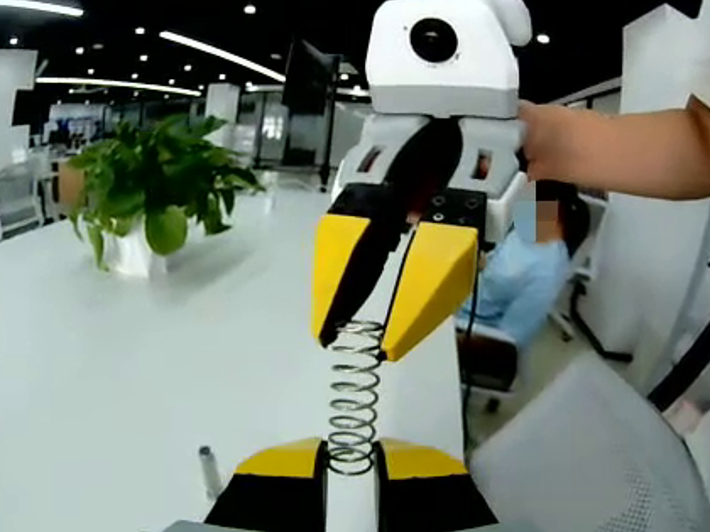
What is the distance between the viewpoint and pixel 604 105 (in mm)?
3074

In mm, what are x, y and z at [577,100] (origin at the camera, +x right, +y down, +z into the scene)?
(2993, -2269, 3765)

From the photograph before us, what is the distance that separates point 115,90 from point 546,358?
7.190 metres

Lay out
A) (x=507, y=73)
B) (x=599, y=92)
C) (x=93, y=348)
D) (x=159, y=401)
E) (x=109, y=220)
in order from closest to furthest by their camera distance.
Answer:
(x=507, y=73), (x=159, y=401), (x=93, y=348), (x=109, y=220), (x=599, y=92)

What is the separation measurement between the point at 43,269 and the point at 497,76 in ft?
2.710

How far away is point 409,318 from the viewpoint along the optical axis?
0.104 m

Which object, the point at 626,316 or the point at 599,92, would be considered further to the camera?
the point at 599,92

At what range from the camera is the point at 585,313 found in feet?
7.876

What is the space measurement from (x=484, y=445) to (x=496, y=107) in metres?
0.299

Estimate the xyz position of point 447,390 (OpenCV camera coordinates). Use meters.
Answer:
(0.115, 0.153, 0.413)

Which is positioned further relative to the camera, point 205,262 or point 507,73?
point 205,262

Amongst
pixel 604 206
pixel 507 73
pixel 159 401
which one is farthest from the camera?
pixel 604 206

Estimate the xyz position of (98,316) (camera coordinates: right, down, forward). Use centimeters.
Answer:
(-38.5, 7.1, 43.5)

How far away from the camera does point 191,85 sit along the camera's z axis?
17.240 feet

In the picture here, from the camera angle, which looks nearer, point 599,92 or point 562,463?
point 562,463

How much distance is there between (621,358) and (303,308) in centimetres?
236.7

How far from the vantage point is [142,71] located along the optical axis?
15.903 ft

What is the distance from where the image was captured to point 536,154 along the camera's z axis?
222 millimetres

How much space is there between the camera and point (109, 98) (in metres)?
4.761

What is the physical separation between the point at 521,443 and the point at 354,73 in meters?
6.060

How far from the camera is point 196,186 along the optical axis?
550mm

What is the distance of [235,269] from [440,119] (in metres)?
0.595

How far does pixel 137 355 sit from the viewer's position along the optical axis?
0.377 m
